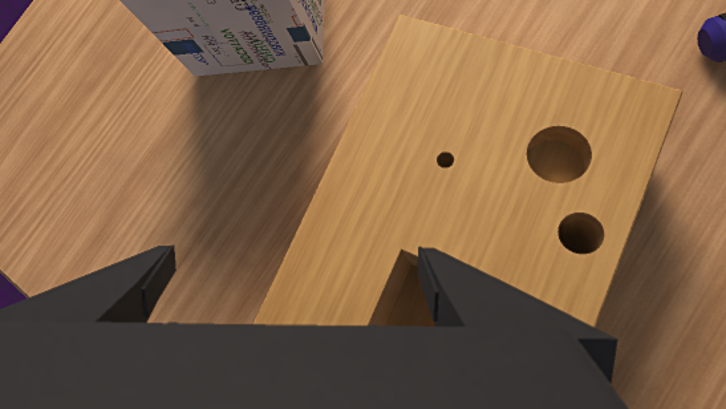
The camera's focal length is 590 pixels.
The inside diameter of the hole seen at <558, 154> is 18 millimetres.
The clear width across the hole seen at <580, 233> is 12 millimetres.
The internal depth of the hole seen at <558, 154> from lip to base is 13 millimetres.
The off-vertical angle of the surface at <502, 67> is 90 deg.
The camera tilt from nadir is 18 deg.
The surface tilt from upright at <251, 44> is 0 deg.
